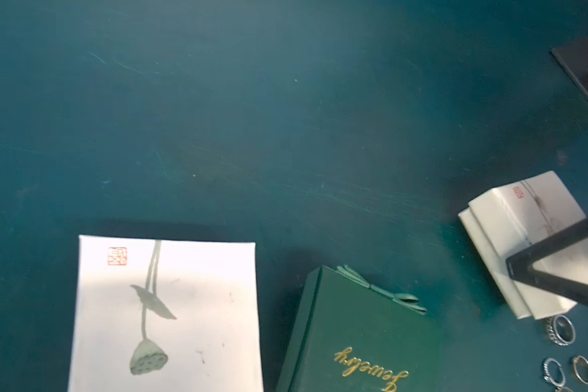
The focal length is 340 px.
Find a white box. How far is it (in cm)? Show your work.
Position in the image: (165, 372)
Edge pixels: (73, 341), (258, 349)
Span in pixels = sqrt((258 - 73)^2 + (349 - 341)^2) = 185 px
True span ≈ 8.2 cm
Distance from the camera = focal length * true span / span in pixels = 340 * 8.2 / 185 = 15.1 cm
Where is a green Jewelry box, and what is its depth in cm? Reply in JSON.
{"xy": [356, 387], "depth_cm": 17.5}
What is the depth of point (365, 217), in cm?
25.1
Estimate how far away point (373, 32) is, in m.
0.323
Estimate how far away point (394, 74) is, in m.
0.311
